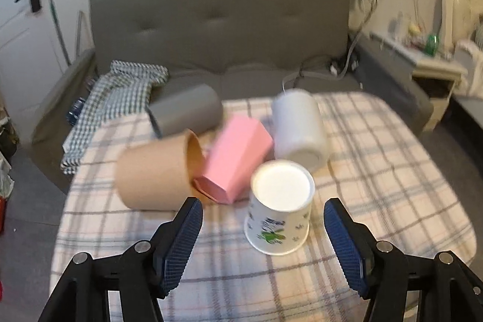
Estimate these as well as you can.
If the photo were rotated 180 degrees, would the pink cup at (236, 165) be to the right or left of the brown cup at (156, 177)? -> left
Told to pick the object farther right in the photo, which should the robot choose: the grey cup at (185, 110) or the white cup at (299, 130)? -> the white cup
If this picture were rotated 90 degrees counterclockwise, which of the grey cup at (185, 110) or the printed paper cup at (279, 206) would be further left? -> the grey cup
Suppose I rotate this shot 90° counterclockwise to make it portrait. Will the white cup at (299, 130) sit higher or lower in the frame than the brown cup at (156, 177)? -> higher
If someone meant to list the grey cup at (185, 110) and the printed paper cup at (279, 206) from left to right but mistakenly went right to left, which would they name first, the grey cup at (185, 110) or the printed paper cup at (279, 206)? -> the printed paper cup
